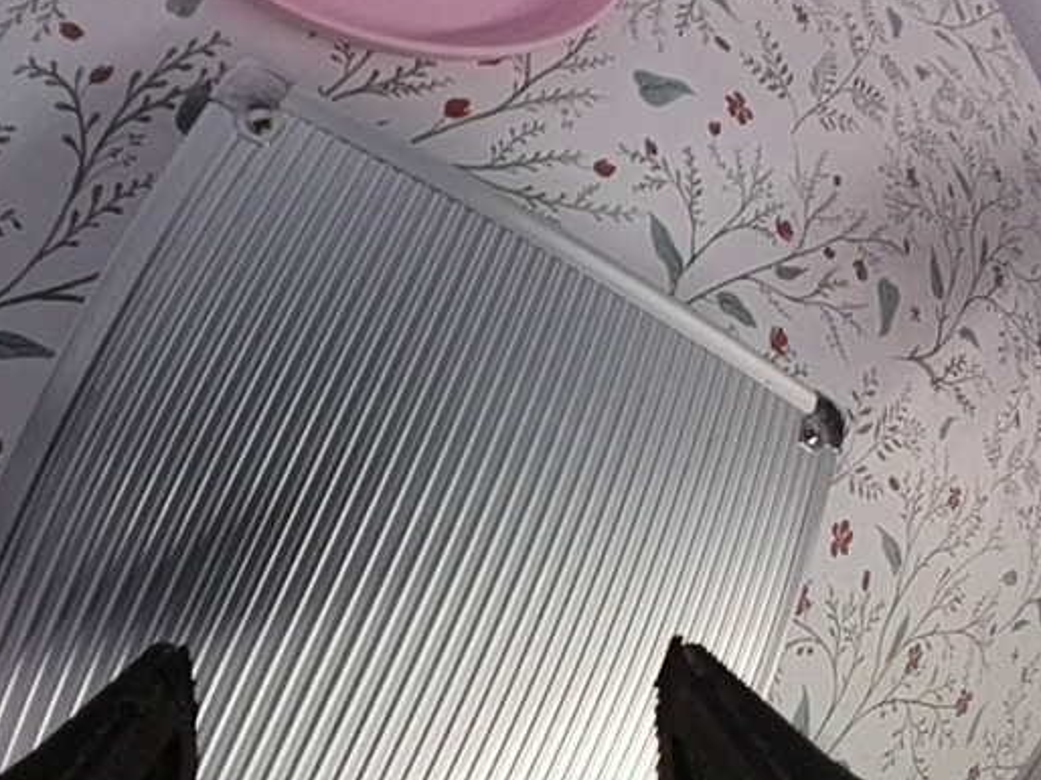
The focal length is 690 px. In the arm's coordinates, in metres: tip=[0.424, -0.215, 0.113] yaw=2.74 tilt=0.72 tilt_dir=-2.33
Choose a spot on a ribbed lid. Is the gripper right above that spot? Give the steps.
Ribbed lid: pixel (391, 507)
Spot straight below the gripper: (363, 627)
Gap right in the image ≈ 0.007 m
Gap up in the image ≈ 0.026 m
Image right, in the arm's axes = (cos(yaw), sin(yaw)) = (cos(2.74), sin(2.74)) = (-0.920, 0.391)
Image up, in the arm's axes = (-sin(yaw), cos(yaw)) = (-0.391, -0.920)
Move = gap right · image right + gap up · image up = 0.007 · (-0.920, 0.391) + 0.026 · (-0.391, -0.920) = (-0.017, -0.021) m
New position = tip + move = (0.424, -0.215) + (-0.017, -0.021) = (0.407, -0.236) m
Distance to move = √((-0.017)² + (-0.021)²) = 0.027 m
Lined up (within 0.02 m)? 0.027 ≥ 0.02, so no
